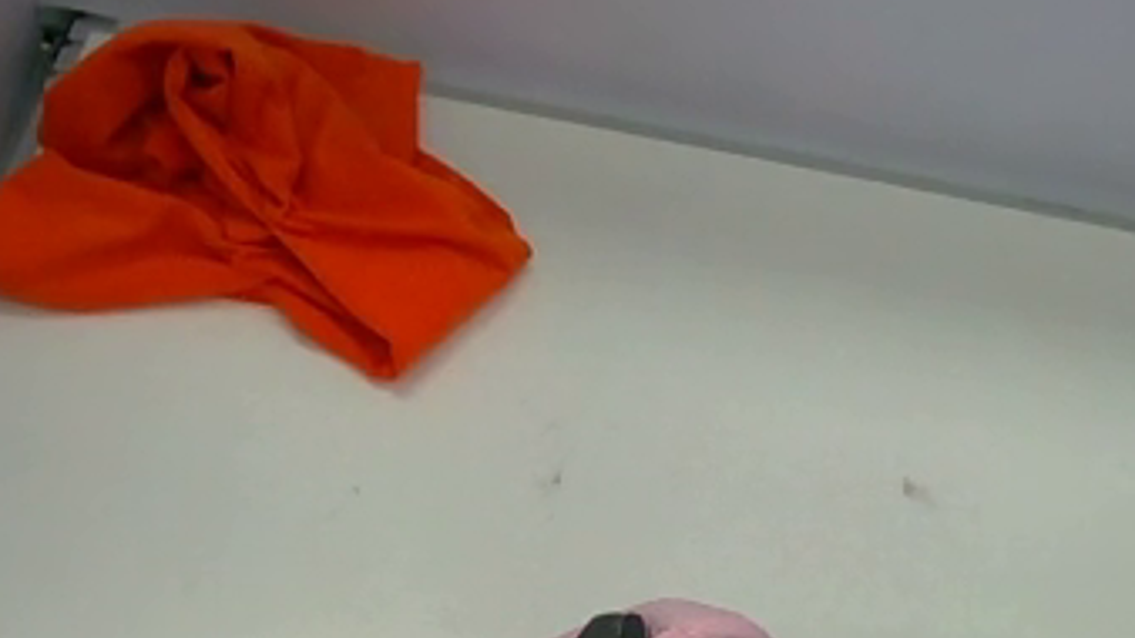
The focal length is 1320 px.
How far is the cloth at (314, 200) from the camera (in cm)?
64.9
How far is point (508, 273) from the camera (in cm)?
69.8
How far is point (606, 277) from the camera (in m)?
0.738
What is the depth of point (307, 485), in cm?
60.6
